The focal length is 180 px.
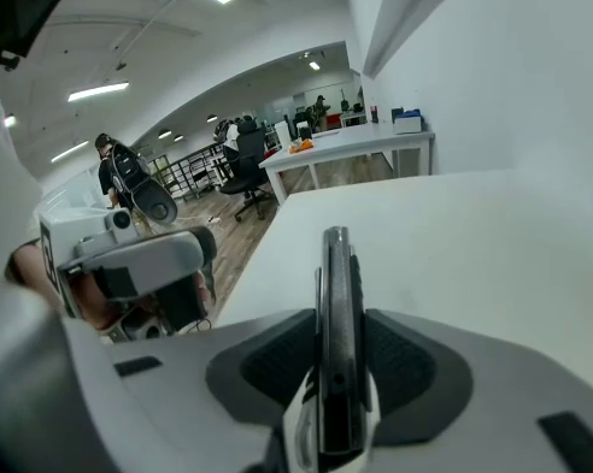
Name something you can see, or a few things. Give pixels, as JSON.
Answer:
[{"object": "knife", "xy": [335, 265]}]

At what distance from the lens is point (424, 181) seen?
308mm

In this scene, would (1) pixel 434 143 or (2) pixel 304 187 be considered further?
(2) pixel 304 187

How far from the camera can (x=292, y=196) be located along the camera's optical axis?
1.480ft

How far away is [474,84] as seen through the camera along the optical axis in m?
0.27

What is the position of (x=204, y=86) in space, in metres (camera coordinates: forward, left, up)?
(3.043, 2.113, 3.062)

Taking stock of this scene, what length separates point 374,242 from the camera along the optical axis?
241mm

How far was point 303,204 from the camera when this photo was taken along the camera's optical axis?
0.40 metres

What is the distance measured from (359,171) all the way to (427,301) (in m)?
2.65

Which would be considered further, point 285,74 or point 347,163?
point 285,74

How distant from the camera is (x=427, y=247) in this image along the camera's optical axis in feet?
0.65

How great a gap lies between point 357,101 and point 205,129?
4.33 m

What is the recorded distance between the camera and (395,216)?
265 millimetres

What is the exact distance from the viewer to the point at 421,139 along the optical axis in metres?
0.69

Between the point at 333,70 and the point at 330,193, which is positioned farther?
the point at 333,70

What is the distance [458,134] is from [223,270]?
1989mm

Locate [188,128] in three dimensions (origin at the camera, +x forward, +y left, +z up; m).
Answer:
(4.833, 3.450, 3.183)

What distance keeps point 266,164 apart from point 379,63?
193.0 cm
